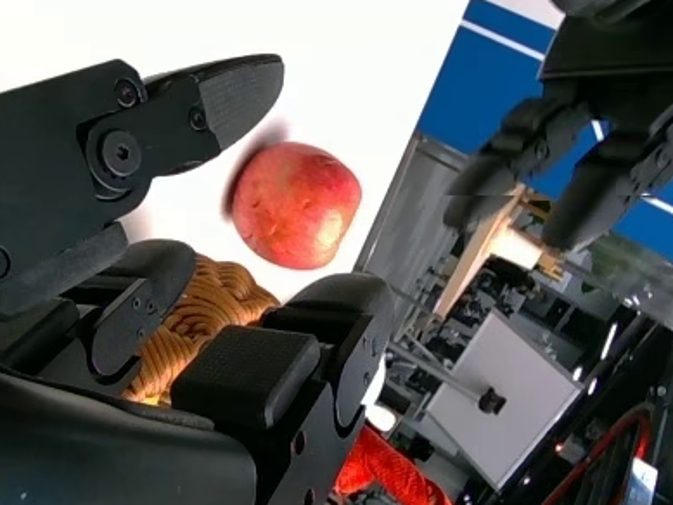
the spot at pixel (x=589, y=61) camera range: 34.6 centimetres
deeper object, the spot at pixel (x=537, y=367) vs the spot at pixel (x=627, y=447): the spot at pixel (x=627, y=447)
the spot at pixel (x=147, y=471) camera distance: 7.3 centimetres
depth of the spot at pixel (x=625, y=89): 33.6 centimetres
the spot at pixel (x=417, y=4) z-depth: 53.4 centimetres
